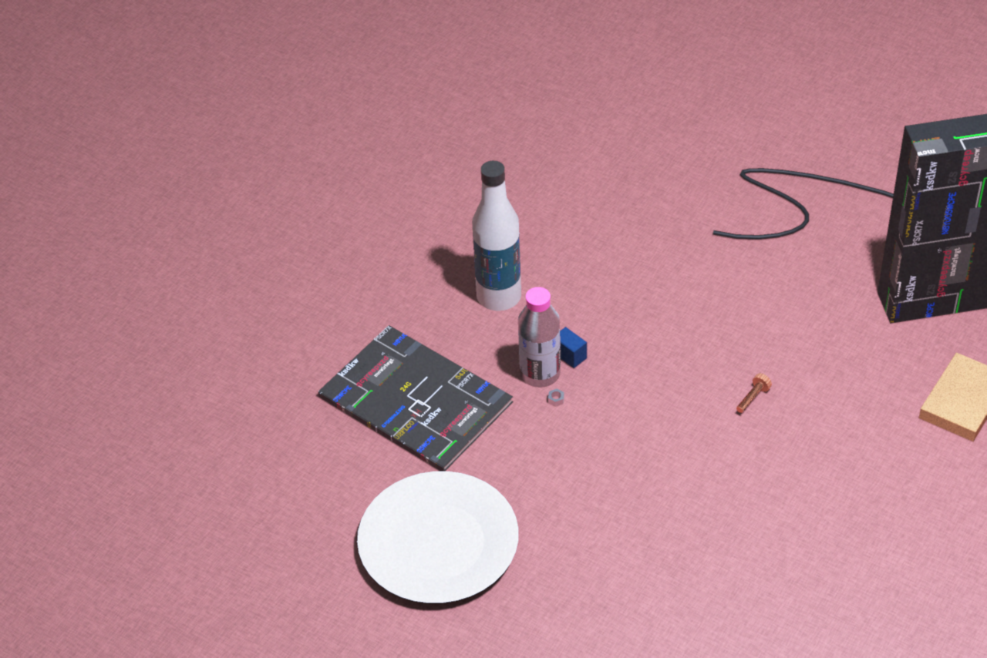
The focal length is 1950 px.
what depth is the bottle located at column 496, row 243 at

2.49 m

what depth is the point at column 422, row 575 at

2.31 m

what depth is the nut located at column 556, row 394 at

2.48 m

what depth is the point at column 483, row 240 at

2.49 m

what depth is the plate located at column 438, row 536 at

2.34 m

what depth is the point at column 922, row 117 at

2.81 m

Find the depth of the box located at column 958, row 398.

2.43 m

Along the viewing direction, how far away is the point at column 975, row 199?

2.40 m

